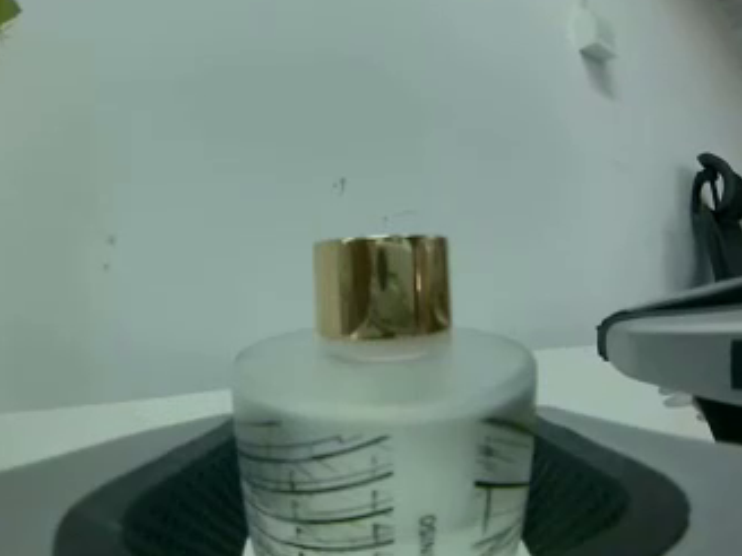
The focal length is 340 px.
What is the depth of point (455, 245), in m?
0.451
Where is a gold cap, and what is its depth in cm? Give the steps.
Location: (376, 285)
Endpoints: (379, 236), (385, 337)
Span in pixels = √((385 − 379)² + (337 − 236)²) = 101 px
Physical span ≈ 1.8 cm
Depth = focal length × physical span ÷ span in pixels = 340 × 1.8 ÷ 101 = 6.1 cm
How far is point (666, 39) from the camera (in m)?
0.790
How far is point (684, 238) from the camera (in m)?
0.744
